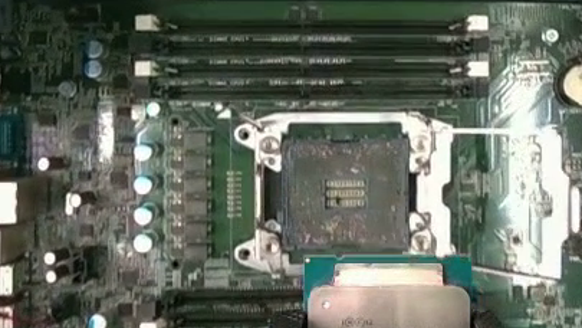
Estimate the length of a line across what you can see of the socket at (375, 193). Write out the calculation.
True size ≈ 8.5 cm
Opposite edges: (256, 193), (441, 193)
Size in the image = 441 - 256 = 185 px
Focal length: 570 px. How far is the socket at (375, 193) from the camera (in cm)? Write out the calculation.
Distance from the camera = focal length · true size / size in the image = 570 · 8.5 / 185 = 26.2 cm
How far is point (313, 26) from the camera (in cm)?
26.7
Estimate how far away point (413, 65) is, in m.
0.268
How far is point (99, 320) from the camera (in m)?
0.253
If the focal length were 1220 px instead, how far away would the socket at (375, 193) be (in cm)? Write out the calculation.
Distance from the camera = focal length · true size / size in the image = 1220 · 8.5 / 185 = 56.1 cm
